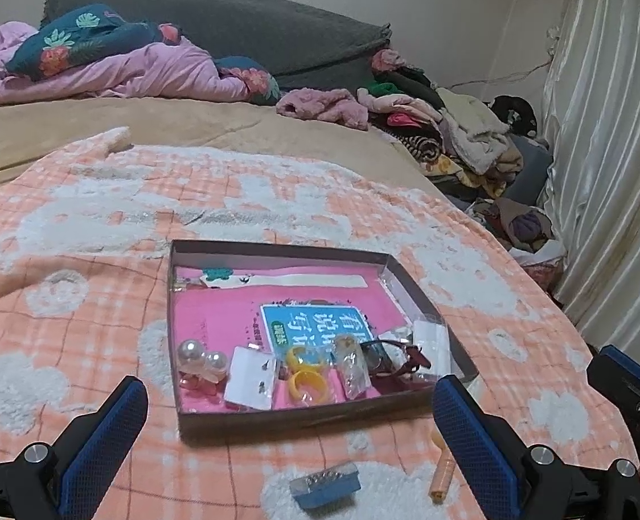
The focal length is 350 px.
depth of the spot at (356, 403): 10.5 inches
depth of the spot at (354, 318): 16.1 inches
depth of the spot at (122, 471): 7.3 inches
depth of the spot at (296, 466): 9.5 inches
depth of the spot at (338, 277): 18.8 inches
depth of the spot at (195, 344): 10.5 inches
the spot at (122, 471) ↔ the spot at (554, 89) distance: 91.5 inches
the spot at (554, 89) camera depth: 59.7 inches
